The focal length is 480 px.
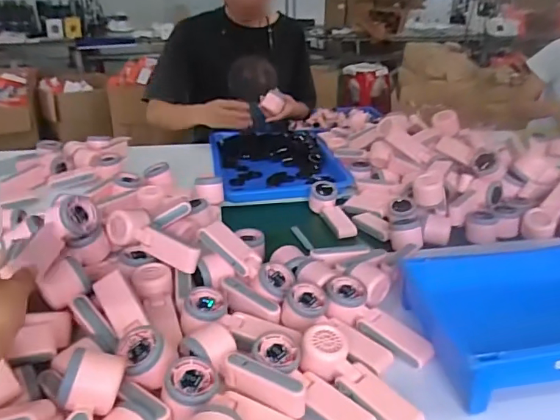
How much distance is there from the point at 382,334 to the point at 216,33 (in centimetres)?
105.8

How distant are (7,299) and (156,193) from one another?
0.533m

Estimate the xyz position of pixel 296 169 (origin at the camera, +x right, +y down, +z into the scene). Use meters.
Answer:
(0.041, -0.102, 1.207)

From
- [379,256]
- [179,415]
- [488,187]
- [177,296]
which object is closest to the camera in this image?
[179,415]

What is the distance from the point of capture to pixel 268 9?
56.09 inches

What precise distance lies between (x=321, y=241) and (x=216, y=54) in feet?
2.293

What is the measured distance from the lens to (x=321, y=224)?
103.9cm

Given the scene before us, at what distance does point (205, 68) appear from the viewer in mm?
1386

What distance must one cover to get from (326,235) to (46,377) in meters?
0.620

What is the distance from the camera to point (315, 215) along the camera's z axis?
1055 millimetres

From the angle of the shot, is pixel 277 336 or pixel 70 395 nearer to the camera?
pixel 70 395

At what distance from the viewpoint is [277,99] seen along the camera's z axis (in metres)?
1.349

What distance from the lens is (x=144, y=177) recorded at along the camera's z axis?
3.347ft

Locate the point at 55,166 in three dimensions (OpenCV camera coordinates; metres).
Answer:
(-0.498, -0.097, 1.064)

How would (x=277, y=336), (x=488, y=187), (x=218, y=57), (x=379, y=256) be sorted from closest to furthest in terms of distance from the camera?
(x=277, y=336) < (x=379, y=256) < (x=488, y=187) < (x=218, y=57)

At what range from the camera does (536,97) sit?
68.85 inches

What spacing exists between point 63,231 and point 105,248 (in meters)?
0.086

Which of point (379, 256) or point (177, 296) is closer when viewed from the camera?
point (177, 296)

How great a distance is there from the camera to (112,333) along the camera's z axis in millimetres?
581

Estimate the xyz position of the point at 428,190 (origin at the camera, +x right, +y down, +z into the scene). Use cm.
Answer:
(29.4, -3.9, 94.7)

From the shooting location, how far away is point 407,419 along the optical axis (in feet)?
1.765

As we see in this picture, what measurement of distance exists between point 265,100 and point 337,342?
0.883 metres

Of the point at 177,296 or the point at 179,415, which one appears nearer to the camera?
the point at 179,415
